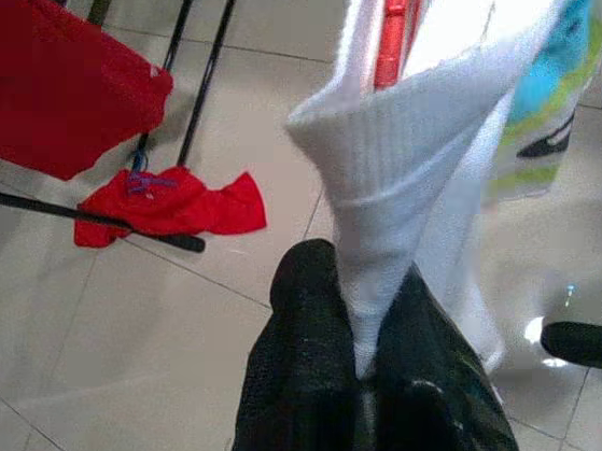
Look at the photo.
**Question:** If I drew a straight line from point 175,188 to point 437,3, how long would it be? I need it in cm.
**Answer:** 94.8

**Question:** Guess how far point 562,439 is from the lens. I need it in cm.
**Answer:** 65.7

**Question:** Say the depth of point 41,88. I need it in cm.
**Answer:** 73.0

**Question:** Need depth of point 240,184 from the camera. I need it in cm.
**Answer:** 94.6

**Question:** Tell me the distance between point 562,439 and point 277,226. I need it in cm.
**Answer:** 61.4

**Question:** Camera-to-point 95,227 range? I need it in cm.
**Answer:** 104.7

